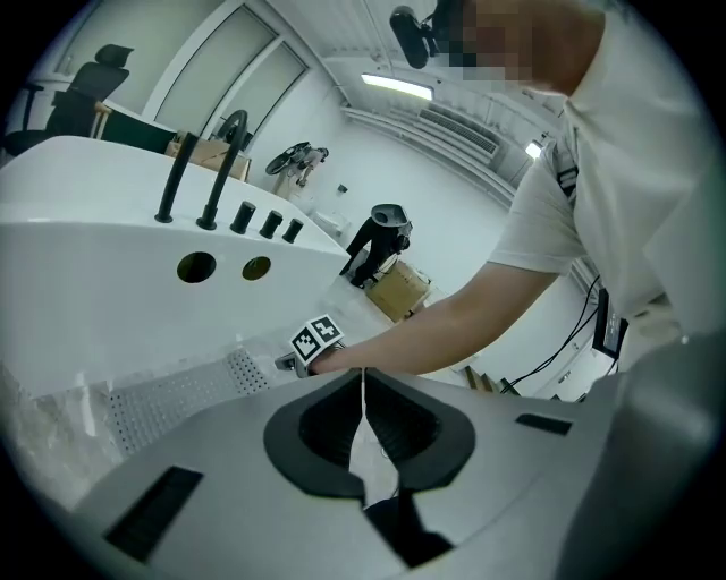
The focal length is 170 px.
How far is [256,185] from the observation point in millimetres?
2704

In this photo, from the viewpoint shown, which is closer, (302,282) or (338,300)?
(302,282)

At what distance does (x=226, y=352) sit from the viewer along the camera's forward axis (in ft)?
2.04

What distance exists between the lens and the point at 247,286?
1.769ft

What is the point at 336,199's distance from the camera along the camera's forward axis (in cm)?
325.7

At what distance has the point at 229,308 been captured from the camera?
1.752 ft

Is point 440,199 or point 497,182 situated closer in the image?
point 497,182

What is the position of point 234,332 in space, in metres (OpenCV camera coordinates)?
(-0.563, 0.199, 0.638)

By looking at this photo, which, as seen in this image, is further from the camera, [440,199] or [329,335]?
[440,199]

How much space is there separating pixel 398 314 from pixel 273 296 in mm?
1755

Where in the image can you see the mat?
[171, 398]

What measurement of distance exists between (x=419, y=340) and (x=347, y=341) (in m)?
1.10

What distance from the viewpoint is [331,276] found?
39.89 inches

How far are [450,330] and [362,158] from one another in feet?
12.48

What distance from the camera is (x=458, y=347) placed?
25.3cm

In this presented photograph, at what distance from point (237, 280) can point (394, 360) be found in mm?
524

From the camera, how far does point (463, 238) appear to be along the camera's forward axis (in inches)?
100.39

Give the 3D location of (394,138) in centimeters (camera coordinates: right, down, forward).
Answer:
(61.3, -288.9, 267.7)
